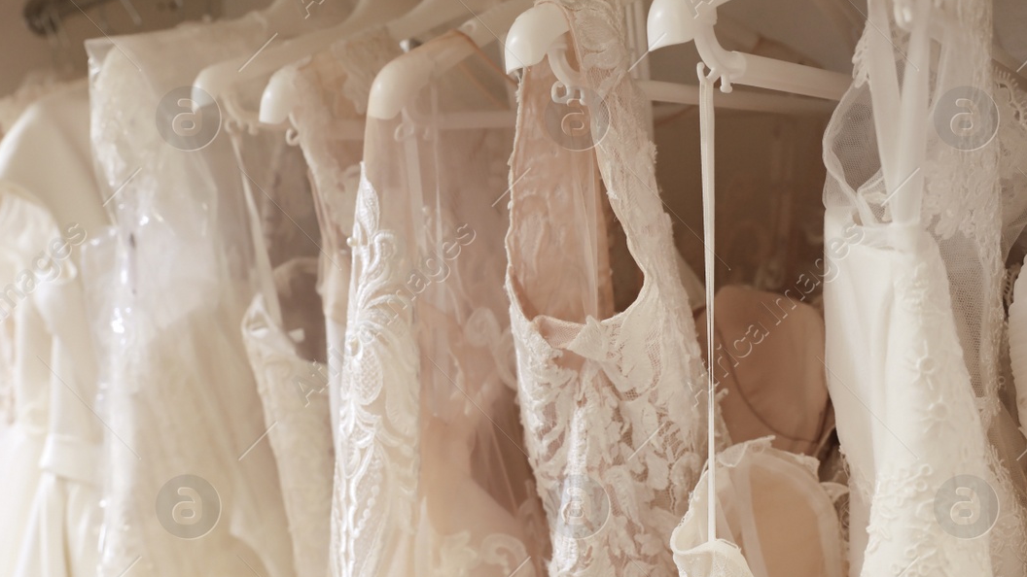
Q1. What's the grasp width for the thin hanging ribbon loop at (710, 276), in cm?
A1. 0.6 cm

Q2. Next: overall length of the thin hanging ribbon loop at (710, 276). Use cm.
A2. 25.0 cm

Q3. I'm wondering how far the thin hanging ribbon loop at (710, 276) is from the wedding dress at (295, 463). Use cm.
A3. 38.4 cm

